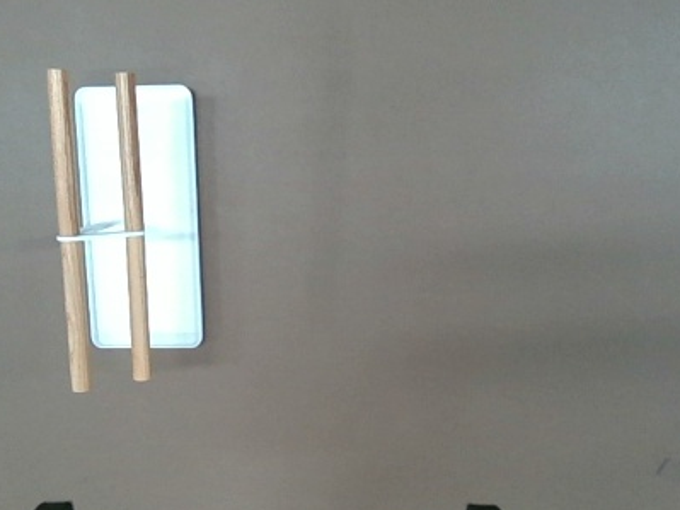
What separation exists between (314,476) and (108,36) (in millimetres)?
452

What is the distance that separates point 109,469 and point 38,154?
0.312 metres

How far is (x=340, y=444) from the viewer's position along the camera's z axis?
2.078 ft

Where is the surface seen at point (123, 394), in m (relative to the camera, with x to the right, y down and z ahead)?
(-0.211, 0.136, 0.627)

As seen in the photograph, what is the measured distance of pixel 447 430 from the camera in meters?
0.632

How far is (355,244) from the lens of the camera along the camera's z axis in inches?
24.07

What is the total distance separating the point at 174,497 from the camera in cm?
63.9

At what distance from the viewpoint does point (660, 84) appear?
0.596 metres

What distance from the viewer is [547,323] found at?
2.035 ft

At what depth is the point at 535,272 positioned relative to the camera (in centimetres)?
61.5

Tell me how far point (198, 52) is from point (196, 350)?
0.895 ft

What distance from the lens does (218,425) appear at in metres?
0.631

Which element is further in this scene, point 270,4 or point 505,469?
point 505,469

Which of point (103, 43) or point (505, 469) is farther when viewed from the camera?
point (505, 469)

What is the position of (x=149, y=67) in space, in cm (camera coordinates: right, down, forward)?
(-17.1, -16.7, 59.2)

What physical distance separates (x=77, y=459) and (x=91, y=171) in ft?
0.932

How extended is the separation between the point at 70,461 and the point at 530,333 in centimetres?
46.5

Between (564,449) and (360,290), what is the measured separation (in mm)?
252

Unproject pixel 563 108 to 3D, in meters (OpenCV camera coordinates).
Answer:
(0.196, -0.128, 0.598)

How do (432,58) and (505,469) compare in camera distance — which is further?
(505,469)

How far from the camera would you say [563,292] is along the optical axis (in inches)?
24.29
